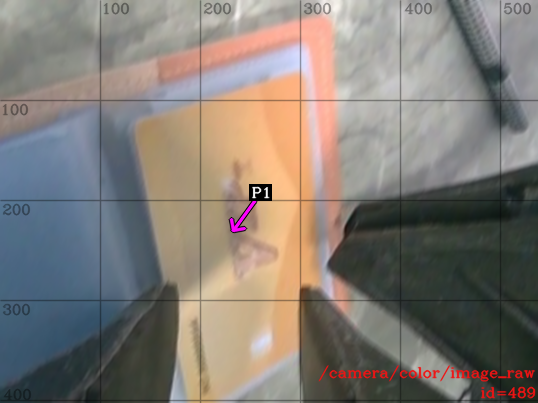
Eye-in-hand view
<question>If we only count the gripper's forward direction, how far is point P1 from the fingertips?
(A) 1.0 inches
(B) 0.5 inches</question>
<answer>(A)</answer>
